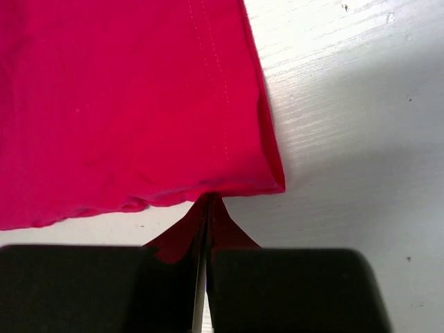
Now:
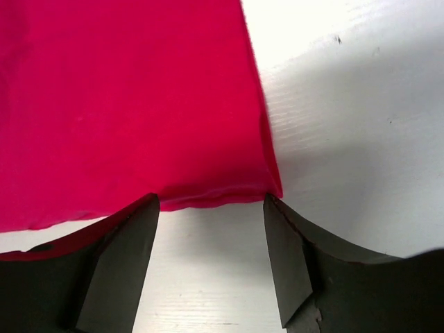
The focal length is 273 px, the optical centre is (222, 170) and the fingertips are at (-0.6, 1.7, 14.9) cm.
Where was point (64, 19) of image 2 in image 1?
[61, 6]
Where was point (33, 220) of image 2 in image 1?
[36, 218]
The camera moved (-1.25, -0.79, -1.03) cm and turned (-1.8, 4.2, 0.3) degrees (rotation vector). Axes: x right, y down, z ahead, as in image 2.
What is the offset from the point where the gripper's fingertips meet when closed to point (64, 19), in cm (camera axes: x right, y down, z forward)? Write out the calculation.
Match in image 1: (61, 6)
Lens distortion: small
Corrected for the turn = (61, 6) rotated by (1.8, -4.2, -0.3) degrees = (28, -13)
Disparity in x = 28 - 64 = -36 px
Pixels from centre = 28 - 222 = -194 px
Depth = (focal length * move right - pixels from centre * move ahead) / disparity = (273 * (-1.25) - (-194) * (-1.03)) / (-36) = (-341.25 - 199.82) / (-36) = -541.07 / (-36) = 15.0 cm
Right of the camera: about -8.8 cm
Down from the camera: about -8.4 cm
Offset = (right, down, depth) - fingertips = (-8.8, -8.4, 15.0) - (-0.6, 1.7, 14.9) = (-8.2, -10.1, 0.1) cm
If I closed now, would that point be between the fingertips? no
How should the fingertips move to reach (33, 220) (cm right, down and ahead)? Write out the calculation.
Match in image 1: (36, 218)
Lens distortion: small
Corrected for the turn = (36, 218) rotated by (1.8, -4.2, -0.3) degrees = (6, 213)
Disparity in x = 6 - 33 = -27 px
Pixels from centre = 6 - 222 = -216 px
Depth = (focal length * move right - pixels from centre * move ahead) / disparity = (273 * (-1.25) - (-216) * (-1.03)) / (-27) = (-341.25 - 222.48) / (-27) = -563.73 / (-27) = 20.9 cm
Right of the camera: about -14.7 cm
Down from the camera: about 3.9 cm
Offset = (right, down, depth) - fingertips = (-14.7, 3.9, 20.9) - (-0.6, 1.7, 14.9) = (-14.1, 2.2, 6.0) cm
If I closed now, would that point be between the fingertips? no
